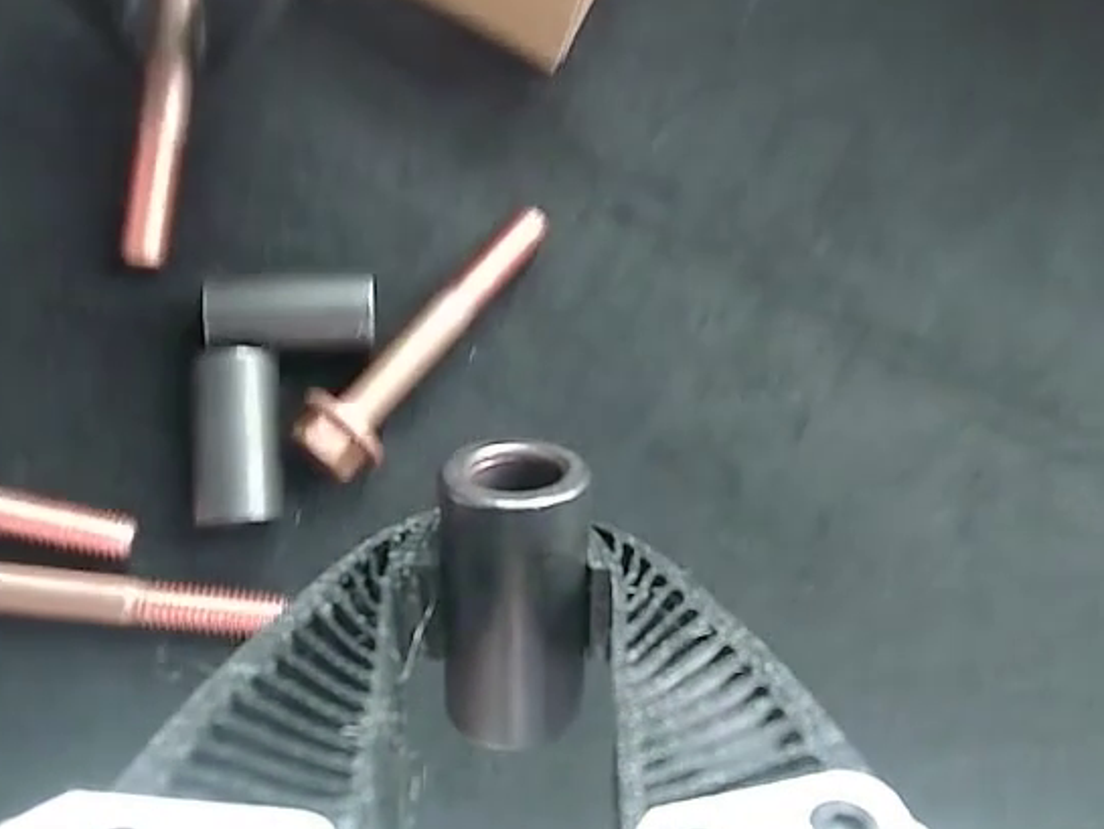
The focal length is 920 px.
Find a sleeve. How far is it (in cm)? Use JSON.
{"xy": [509, 625], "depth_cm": 11.5}
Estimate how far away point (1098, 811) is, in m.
0.226
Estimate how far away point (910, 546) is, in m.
0.232
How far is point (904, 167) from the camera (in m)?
0.255
